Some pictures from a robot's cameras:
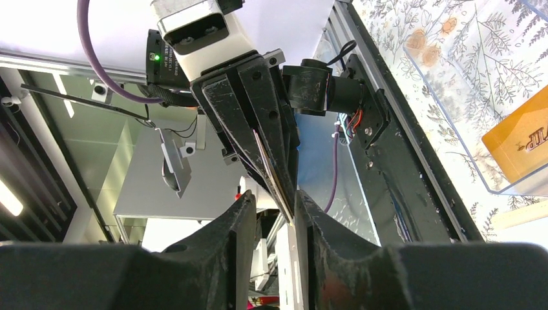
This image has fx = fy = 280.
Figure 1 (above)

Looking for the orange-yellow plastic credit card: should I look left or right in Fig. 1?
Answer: right
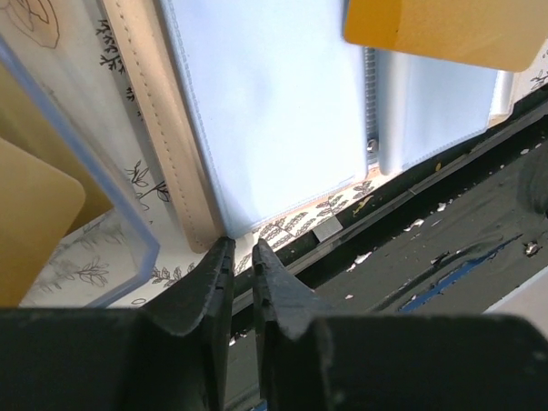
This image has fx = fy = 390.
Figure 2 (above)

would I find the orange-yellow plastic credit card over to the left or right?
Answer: right
